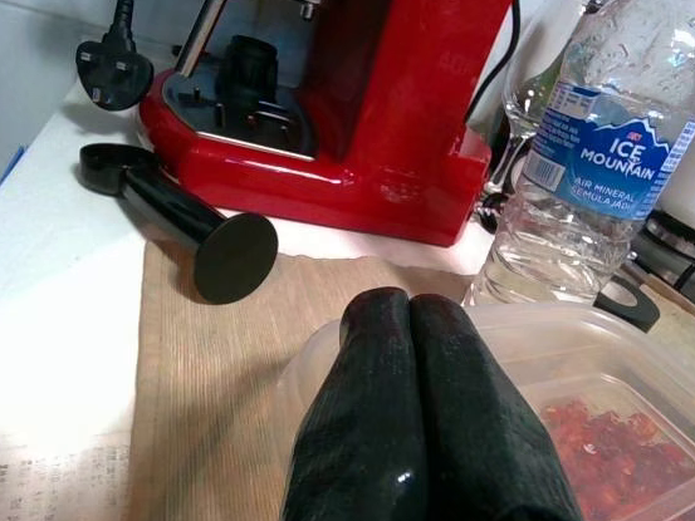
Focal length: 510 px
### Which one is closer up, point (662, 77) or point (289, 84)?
point (662, 77)

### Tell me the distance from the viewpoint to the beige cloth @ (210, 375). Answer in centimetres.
20.7 centimeters

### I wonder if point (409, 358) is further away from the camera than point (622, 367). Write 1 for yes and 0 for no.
0

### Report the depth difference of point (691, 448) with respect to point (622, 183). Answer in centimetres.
-3.2 centimeters

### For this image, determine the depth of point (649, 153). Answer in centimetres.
20.9 centimeters

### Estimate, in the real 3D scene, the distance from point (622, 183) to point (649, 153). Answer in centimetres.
1.5 centimeters

